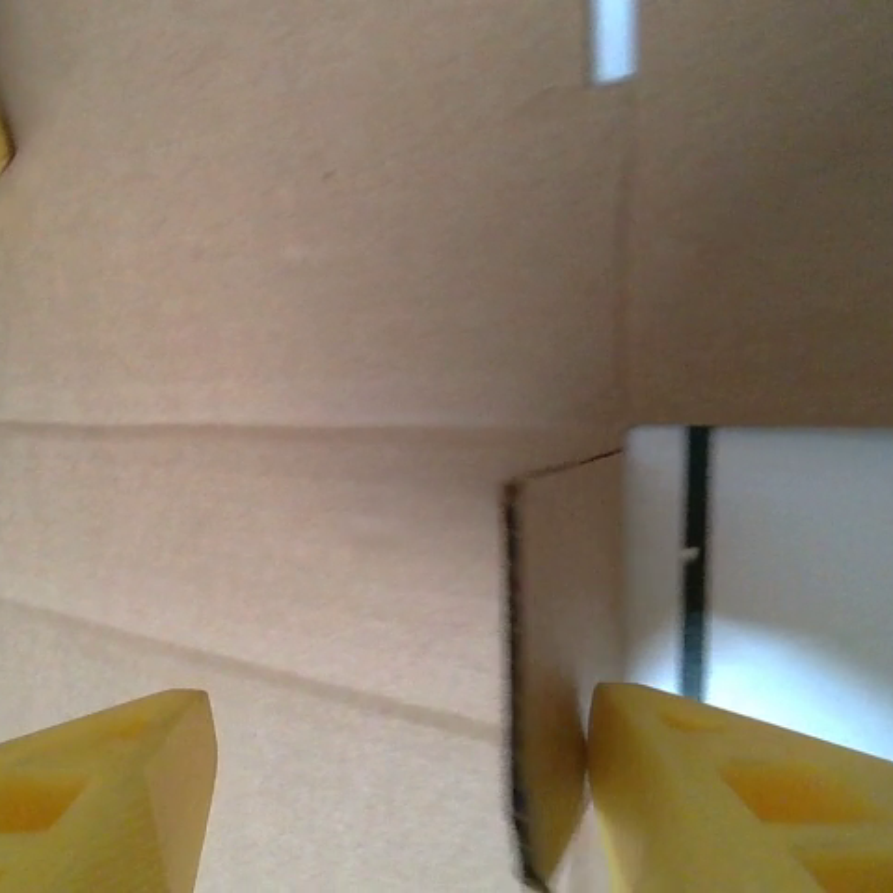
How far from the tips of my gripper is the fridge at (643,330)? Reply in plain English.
This image doesn't seem to have a fridge in it.
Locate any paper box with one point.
(257,279)
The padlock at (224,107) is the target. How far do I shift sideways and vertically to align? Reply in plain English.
I can't spot any padlock.
